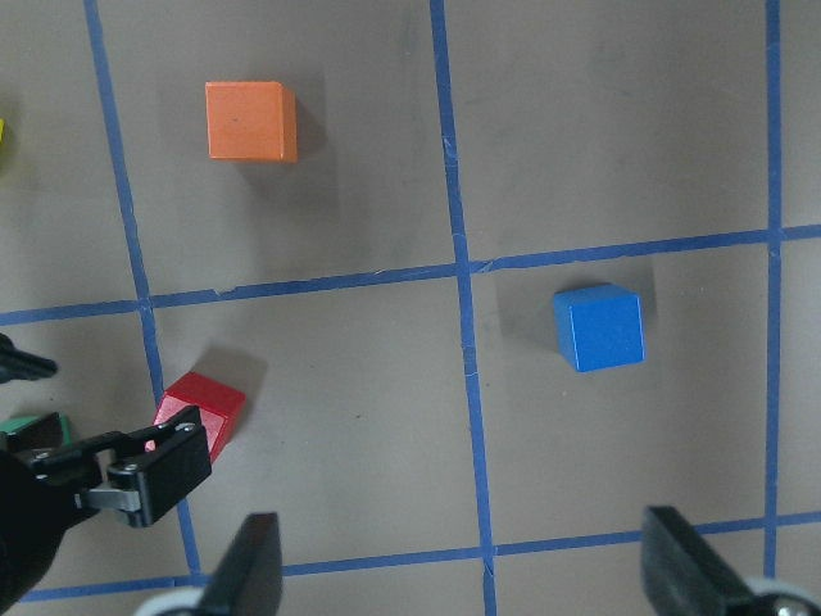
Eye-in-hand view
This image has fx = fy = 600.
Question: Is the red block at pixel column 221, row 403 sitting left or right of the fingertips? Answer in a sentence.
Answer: To grasp the red block at pixel column 221, row 403, the jaws have to slide left.

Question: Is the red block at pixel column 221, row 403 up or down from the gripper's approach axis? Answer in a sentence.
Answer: In gripper coordinates, the vertical direction toward the red block at pixel column 221, row 403 is down.

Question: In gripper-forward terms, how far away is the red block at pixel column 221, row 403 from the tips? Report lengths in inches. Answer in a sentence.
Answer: Ignoring sideways offset, the red block at pixel column 221, row 403 is ahead of the fingertips along the gripper's axis by 10.9 in.

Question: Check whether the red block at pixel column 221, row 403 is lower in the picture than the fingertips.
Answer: No.

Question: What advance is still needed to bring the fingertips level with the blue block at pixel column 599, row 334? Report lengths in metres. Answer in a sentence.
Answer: The along-axis distance from the fingertips to the blue block at pixel column 599, row 334 works out to 0.256 m.

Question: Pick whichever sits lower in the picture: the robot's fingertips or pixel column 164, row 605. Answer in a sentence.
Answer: Pixel column 164, row 605 is lower in the picture.

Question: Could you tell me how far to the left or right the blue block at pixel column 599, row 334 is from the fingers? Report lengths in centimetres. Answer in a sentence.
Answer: For the fingers to line up with the blue block at pixel column 599, row 334, the hand should shift 11.6 cm right.

